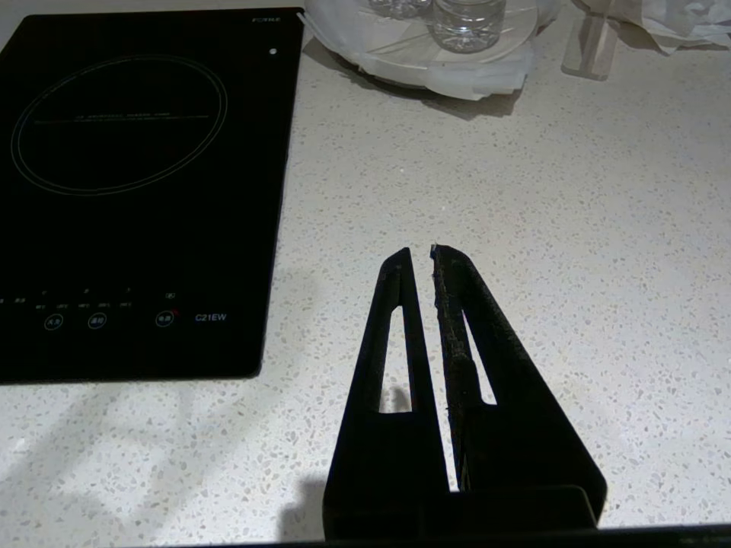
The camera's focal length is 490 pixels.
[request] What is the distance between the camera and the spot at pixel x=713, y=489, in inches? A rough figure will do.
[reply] Around 11 in
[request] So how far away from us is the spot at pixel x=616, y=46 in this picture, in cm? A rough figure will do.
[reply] Around 49 cm
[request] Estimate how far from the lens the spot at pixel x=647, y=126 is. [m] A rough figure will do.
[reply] Around 0.43 m
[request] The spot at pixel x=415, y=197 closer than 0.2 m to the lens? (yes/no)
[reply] No
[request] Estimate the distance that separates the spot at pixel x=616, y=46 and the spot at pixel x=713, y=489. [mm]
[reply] Around 427 mm
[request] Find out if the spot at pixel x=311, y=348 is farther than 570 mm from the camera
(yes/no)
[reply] No
